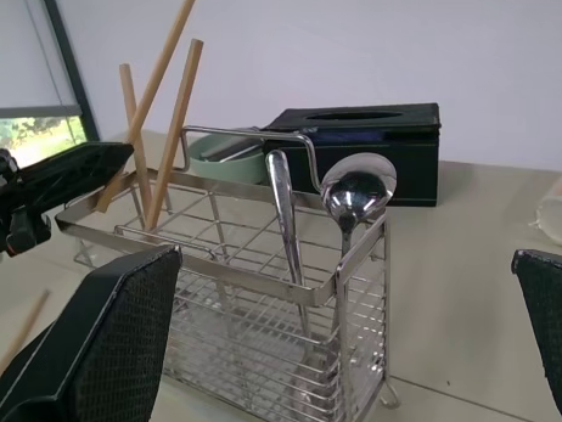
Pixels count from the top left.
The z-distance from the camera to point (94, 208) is 0.297 metres.
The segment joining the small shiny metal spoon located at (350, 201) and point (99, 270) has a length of 0.193 metres.
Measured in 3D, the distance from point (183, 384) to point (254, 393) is 0.068 metres.
